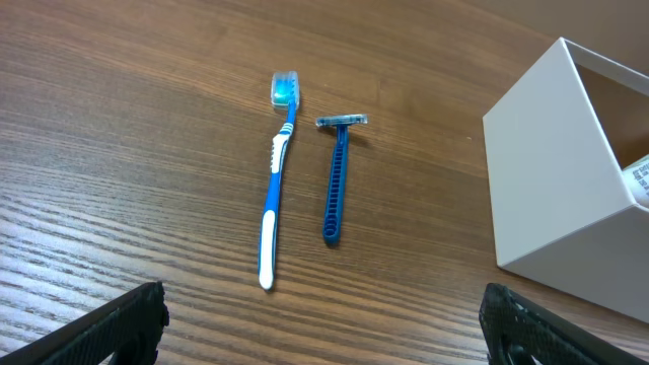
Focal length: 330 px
approach-axis distance from fingertips to the blue-and-white toothbrush at pixel (285, 90) (centimetres): 21.7
jaw alignment to the blue-and-white toothbrush at pixel (285, 90) (centimetres; positive means right and up): [-3.4, 2.0]
the blue disposable razor at pixel (341, 122) L/R of the gripper: right
